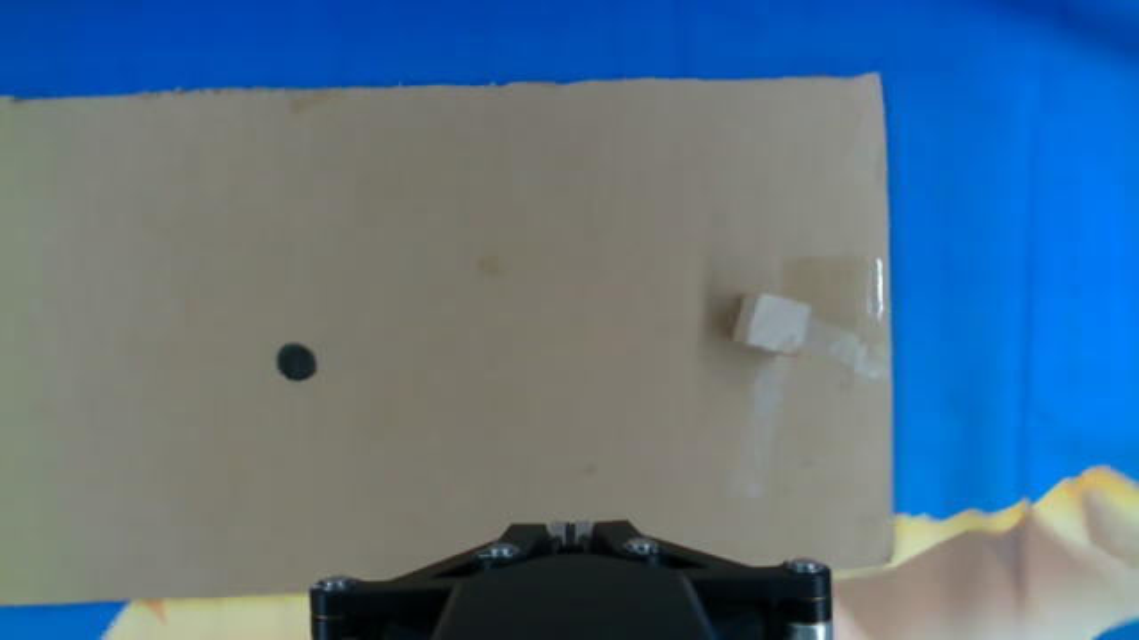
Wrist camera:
What does the block located at [773, 319] measure across? Answer in inches. Use a full sentence.
To grasp the block located at [773, 319], the gripper must open about 1.2 inches.
Give me the depth of the block located at [773, 319]. Answer in inches. Use a full sentence.
From the lens, the block located at [773, 319] is about 18.0 inches away.
